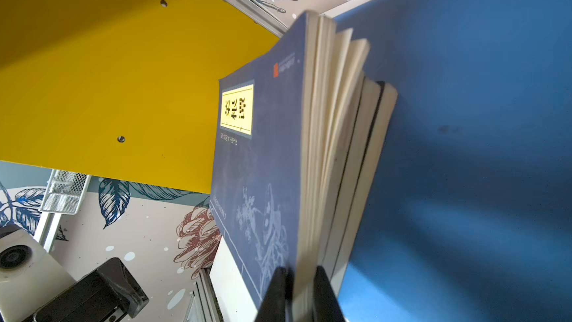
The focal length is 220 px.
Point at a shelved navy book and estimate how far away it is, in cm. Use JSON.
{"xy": [303, 118], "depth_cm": 8.3}
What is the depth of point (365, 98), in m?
0.120
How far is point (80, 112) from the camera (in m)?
0.192
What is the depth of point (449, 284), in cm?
9.4
